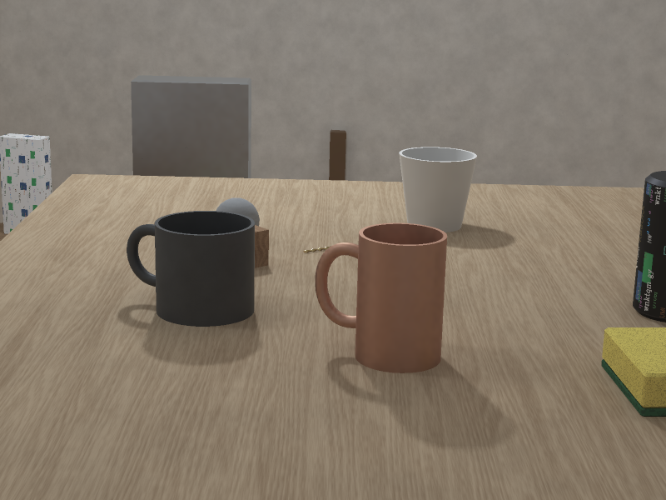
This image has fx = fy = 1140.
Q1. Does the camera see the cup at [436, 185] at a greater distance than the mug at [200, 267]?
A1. yes

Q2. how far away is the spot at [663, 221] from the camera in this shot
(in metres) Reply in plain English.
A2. Roughly 0.964 meters from the viewpoint.

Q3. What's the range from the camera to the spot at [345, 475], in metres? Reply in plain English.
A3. About 0.696 meters from the camera.

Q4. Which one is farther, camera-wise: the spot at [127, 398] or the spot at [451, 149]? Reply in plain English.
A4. I'd go with the spot at [451, 149].

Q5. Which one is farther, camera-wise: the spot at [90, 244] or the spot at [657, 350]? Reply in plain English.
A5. The spot at [90, 244], it's more distant.

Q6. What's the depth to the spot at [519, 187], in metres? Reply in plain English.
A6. 1.497 meters.

